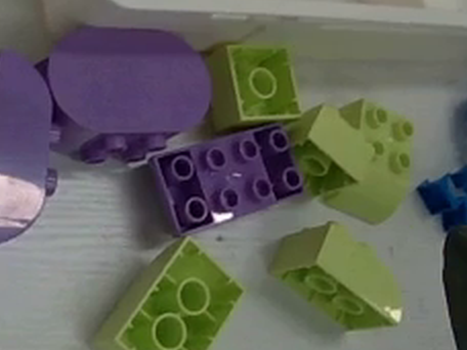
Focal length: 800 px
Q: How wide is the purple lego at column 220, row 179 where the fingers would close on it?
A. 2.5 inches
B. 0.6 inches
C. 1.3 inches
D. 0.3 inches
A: C.
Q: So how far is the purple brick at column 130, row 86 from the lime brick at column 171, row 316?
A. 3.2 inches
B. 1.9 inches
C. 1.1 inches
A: A.
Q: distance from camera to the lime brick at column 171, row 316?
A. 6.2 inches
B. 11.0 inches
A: B.
